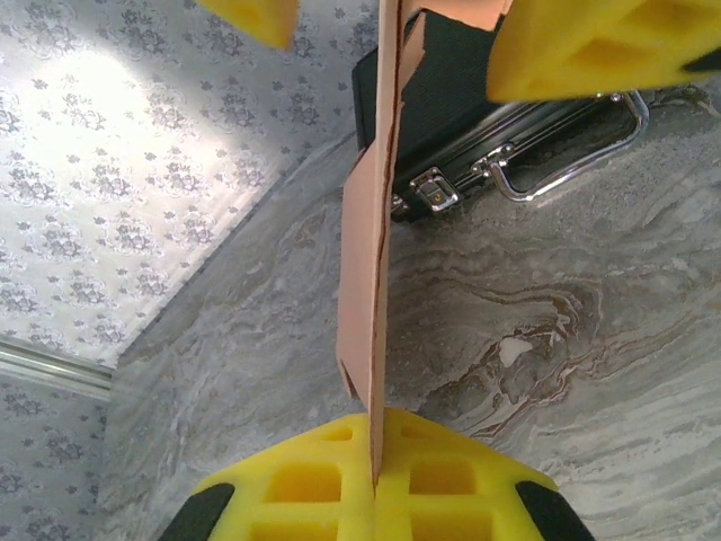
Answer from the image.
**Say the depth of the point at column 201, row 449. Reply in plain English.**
The camera sees the point at column 201, row 449 at a depth of 454 mm.

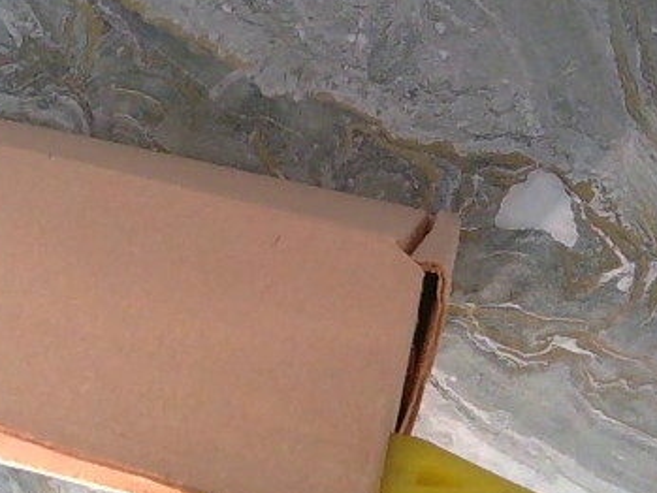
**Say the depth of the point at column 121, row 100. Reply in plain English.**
The camera sees the point at column 121, row 100 at a depth of 210 mm.

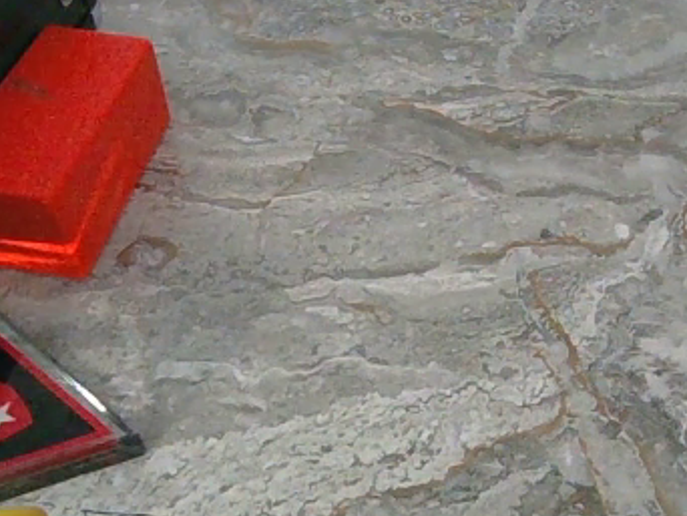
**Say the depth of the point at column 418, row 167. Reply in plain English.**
The camera sees the point at column 418, row 167 at a depth of 222 mm.

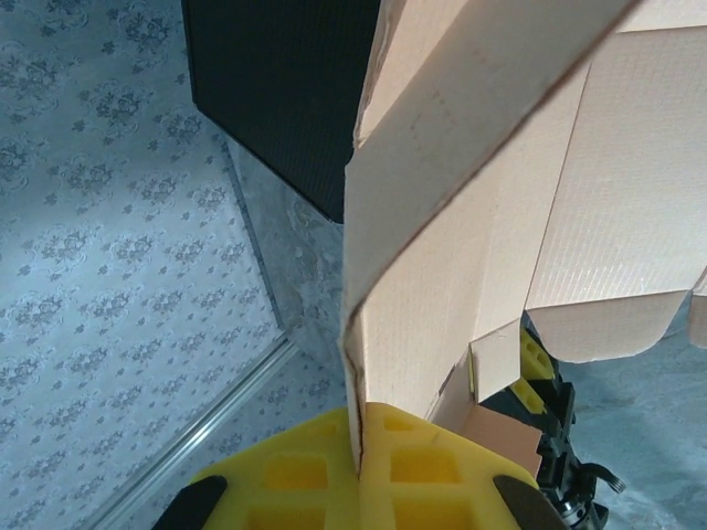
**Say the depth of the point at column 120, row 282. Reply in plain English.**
The camera sees the point at column 120, row 282 at a depth of 582 mm.

